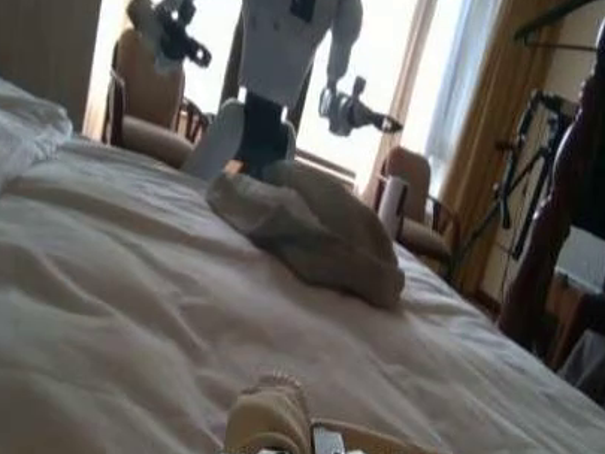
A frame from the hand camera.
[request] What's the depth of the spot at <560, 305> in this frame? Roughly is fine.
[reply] about 3.16m
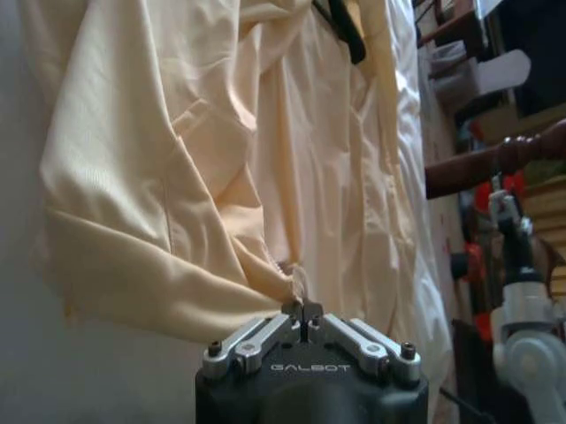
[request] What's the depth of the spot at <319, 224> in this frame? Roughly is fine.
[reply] about 0.42m
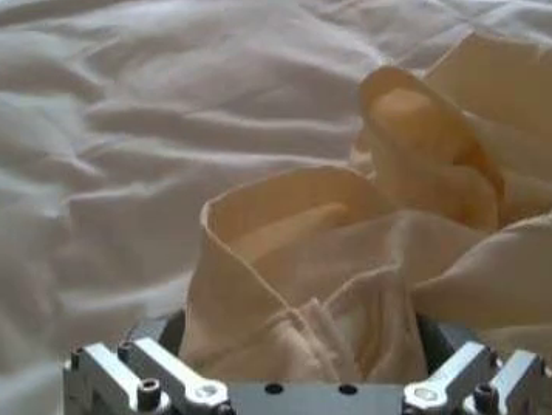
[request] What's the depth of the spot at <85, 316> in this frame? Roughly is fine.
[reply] about 0.29m
